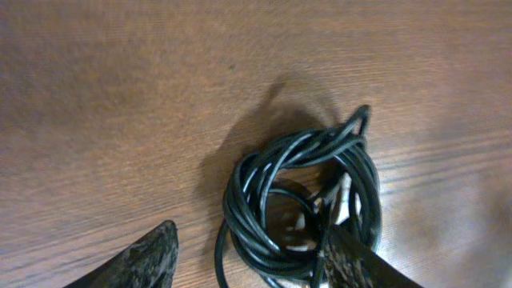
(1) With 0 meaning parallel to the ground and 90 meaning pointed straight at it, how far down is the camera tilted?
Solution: 73°
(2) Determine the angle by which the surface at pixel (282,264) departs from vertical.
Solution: 73°
